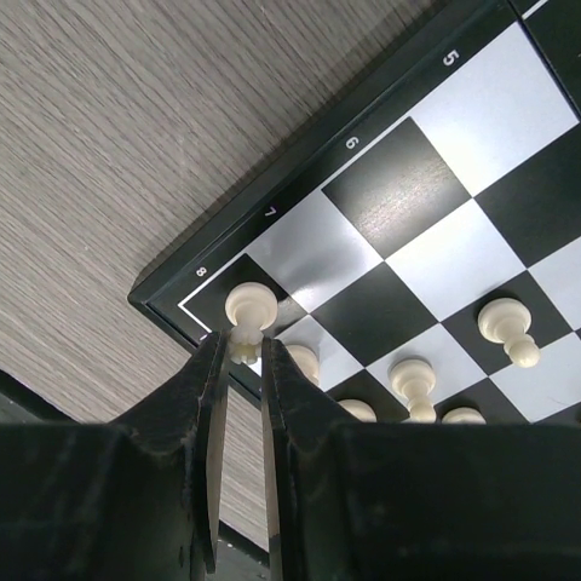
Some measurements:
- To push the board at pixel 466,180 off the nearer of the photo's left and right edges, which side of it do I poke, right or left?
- left
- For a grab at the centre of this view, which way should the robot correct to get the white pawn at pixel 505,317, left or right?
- right
